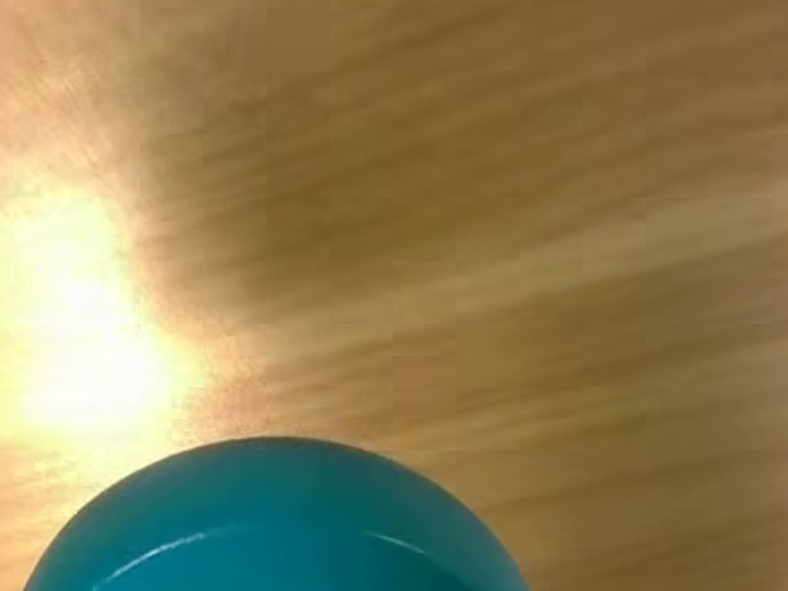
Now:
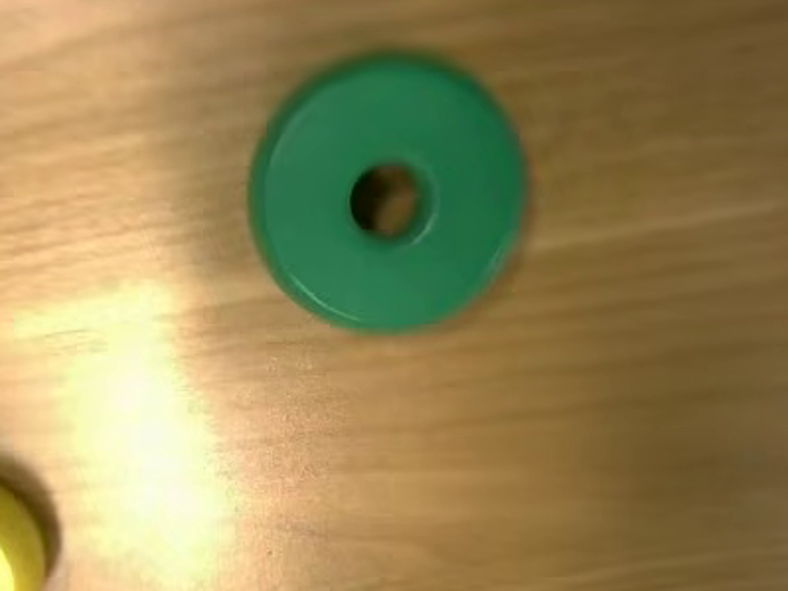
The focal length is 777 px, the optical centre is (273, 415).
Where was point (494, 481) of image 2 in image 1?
out of view
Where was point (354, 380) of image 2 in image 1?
out of view
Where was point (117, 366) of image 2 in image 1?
out of view
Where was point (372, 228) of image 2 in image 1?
out of view
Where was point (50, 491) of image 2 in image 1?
out of view
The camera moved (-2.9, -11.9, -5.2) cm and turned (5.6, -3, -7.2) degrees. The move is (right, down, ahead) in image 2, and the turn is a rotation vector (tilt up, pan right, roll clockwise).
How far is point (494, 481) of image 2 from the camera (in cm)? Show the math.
In image 1: out of view, so can't triangulate
Estimated depth ≈ 19.6 cm
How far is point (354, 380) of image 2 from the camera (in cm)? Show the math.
In image 1: out of view, so can't triangulate
Estimated depth ≈ 19.0 cm
